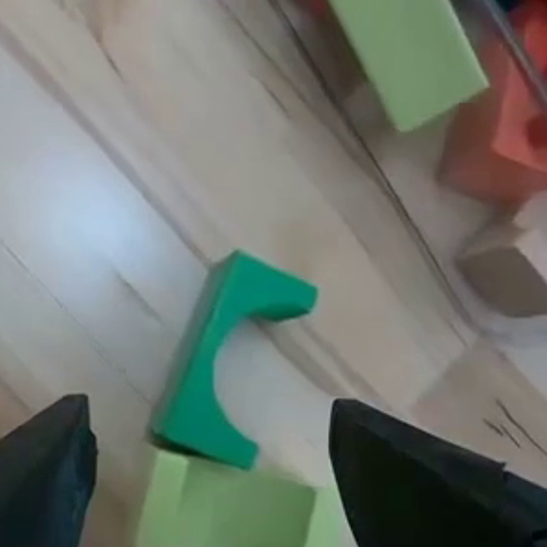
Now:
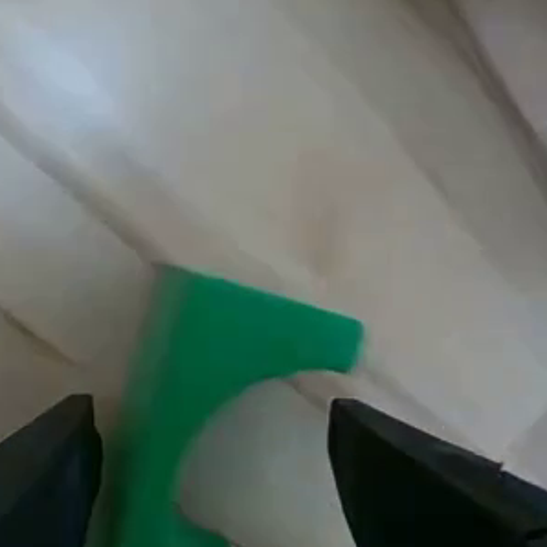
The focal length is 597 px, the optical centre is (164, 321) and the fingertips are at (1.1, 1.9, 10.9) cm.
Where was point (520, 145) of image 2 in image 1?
[409, 230]
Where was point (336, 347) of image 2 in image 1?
[301, 292]
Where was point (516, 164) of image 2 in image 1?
[407, 241]
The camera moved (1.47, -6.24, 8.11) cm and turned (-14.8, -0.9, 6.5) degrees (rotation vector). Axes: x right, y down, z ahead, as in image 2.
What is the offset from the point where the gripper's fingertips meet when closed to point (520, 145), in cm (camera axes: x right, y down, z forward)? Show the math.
In image 1: (409, 230)
Lens distortion: small
Corrected for the turn = (409, 230) rotated by (14.8, 0.9, -6.5) degrees = (419, 29)
Parallax in y = 29 - 145 = -116 px
Pixels from centre = 29 - 321 = -292 px
Depth = (focal length * move down - pixels from centre * move ahead) / parallax = (597 * (-6.24) - (-292) * 8.11) / (-116) = (-3725.28 - (-2368.12)) / (-116) = -1357.16 / (-116) = 11.7 cm
Right of the camera = (x - centre x) * depth / focal length = (520 - 164) * 11.7 / 597 = 7.0 cm
Down from the camera = (y - centre y) * depth / focal length = (145 - 321) * 11.7 / 597 = -3.4 cm
Offset = (right, down, depth) - fingertips = (7.0, -3.4, 11.7) - (1.1, 1.9, 10.9) = (5.9, -5.3, 0.8) cm
Between the fingers? no
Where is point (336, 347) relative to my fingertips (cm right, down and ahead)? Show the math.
In image 1: (301, 292)
Lens distortion: small
Corrected for the turn = (301, 292) rotated by (14.8, 0.9, -6.5) degrees = (305, 115)
Parallax in y = 115 - 347 = -232 px
Pixels from centre = 115 - 321 = -206 px
Depth = (focal length * move down - pixels from centre * move ahead) / parallax = (597 * (-6.24) - (-206) * 8.11) / (-232) = (-3725.28 - (-1670.66)) / (-232) = -2054.62 / (-232) = 8.9 cm
Right of the camera = (x - centre x) * depth / focal length = (336 - 164) * 8.9 / 597 = 2.6 cm
Down from the camera = (y - centre y) * depth / focal length = (347 - 321) * 8.9 / 597 = 0.4 cm
Offset = (right, down, depth) - fingertips = (2.6, 0.4, 8.9) - (1.1, 1.9, 10.9) = (1.5, -1.5, -2.0) cm
Between the fingers? no
